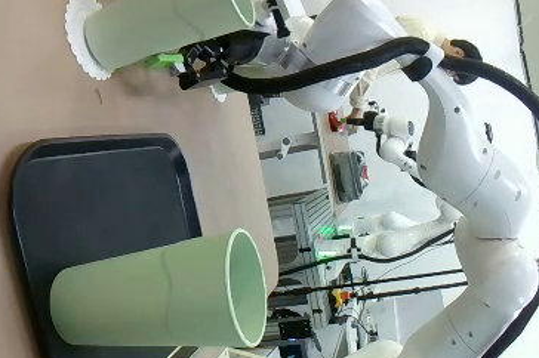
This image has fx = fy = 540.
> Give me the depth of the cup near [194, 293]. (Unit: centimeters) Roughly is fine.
35 centimeters
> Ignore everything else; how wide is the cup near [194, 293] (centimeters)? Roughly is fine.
7 centimeters
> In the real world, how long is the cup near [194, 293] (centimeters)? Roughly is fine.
17 centimeters
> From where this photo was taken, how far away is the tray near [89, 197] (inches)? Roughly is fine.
19 inches
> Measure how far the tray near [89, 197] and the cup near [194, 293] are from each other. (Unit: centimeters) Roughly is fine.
18 centimeters
